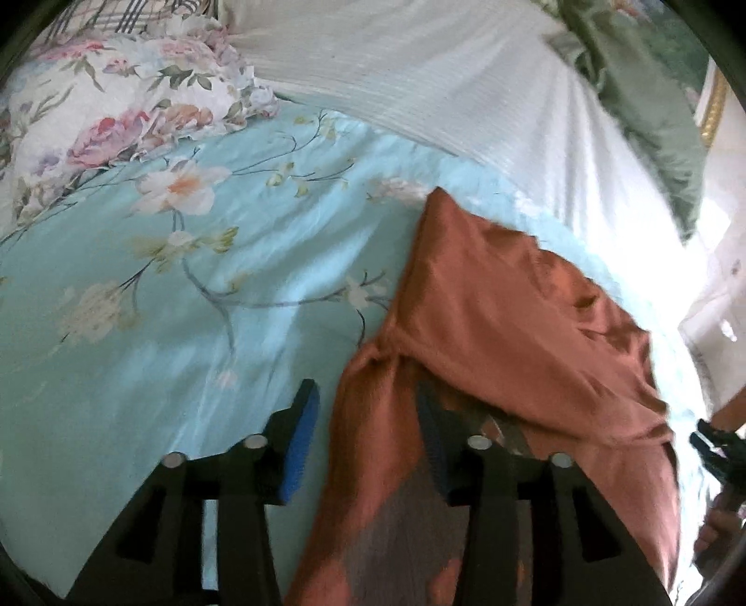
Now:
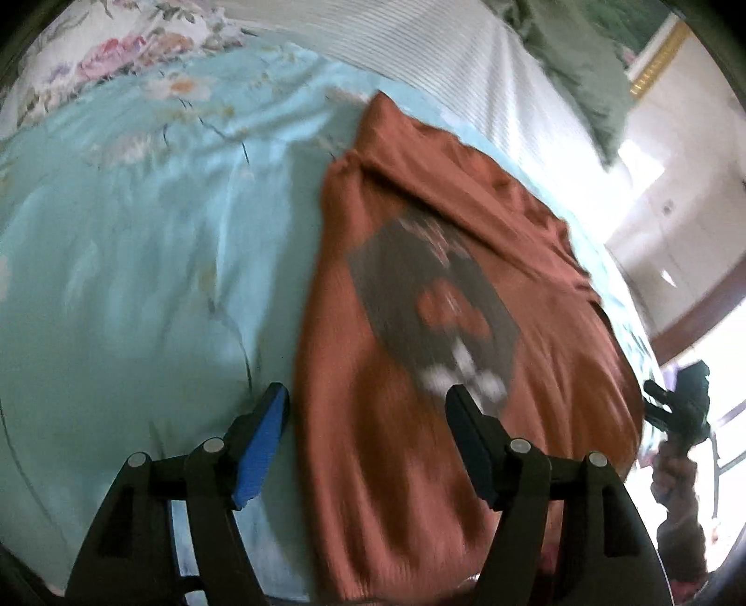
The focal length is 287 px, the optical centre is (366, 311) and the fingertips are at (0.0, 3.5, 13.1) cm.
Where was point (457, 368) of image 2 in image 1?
out of view
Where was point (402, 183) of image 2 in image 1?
[456, 381]
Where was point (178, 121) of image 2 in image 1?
[155, 263]
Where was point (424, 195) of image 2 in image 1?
[487, 392]
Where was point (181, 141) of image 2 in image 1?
[152, 307]
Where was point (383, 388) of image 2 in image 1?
out of view
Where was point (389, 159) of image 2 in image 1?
[442, 326]
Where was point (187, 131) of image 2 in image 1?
[162, 285]
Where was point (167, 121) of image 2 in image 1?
[144, 261]
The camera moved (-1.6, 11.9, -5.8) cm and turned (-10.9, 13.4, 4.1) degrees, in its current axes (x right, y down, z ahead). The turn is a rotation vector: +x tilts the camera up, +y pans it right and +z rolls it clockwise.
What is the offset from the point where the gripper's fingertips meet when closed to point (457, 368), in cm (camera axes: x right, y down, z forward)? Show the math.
Match in image 1: out of view, so can't triangulate
Depth by eye ≈ 18.5 cm
Right of the camera ≈ 6.1 cm
Down from the camera ≈ 3.8 cm
Offset = (right, down, depth) − fingertips = (6.1, 3.8, 18.5) − (0.0, 3.5, 13.1) = (6.1, 0.3, 5.4) cm
Would closing now pinch that exact spot? no
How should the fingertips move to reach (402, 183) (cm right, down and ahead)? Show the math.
Match in image 1: (456, 381)
Lens distortion: too large to triangulate
Depth by eye ≈ 25.1 cm
Right of the camera ≈ 3.4 cm
Down from the camera ≈ -12.1 cm
Offset = (right, down, depth) − fingertips = (3.4, -12.1, 25.1) − (0.0, 3.5, 13.1) = (3.4, -15.6, 12.0) cm
Would closing now pinch that exact spot? no
